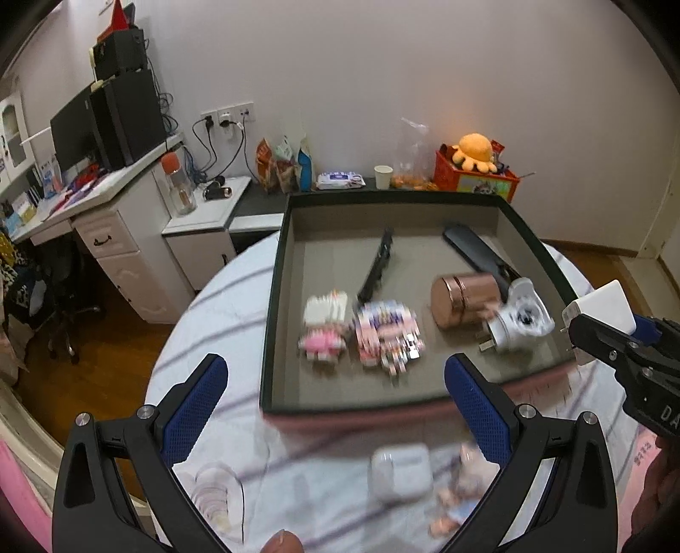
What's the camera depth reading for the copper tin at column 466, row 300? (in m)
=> About 0.193 m.
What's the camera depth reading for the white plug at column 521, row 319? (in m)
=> About 0.182 m.
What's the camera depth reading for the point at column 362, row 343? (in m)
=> About 0.198 m.
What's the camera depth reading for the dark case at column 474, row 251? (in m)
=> About 0.274 m.
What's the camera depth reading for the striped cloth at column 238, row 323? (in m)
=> About 0.239 m.
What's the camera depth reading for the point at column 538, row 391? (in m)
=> About 0.169 m.
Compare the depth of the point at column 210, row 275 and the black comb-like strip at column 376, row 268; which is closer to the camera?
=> The black comb-like strip at column 376, row 268.
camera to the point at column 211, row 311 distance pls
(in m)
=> About 0.250 m.
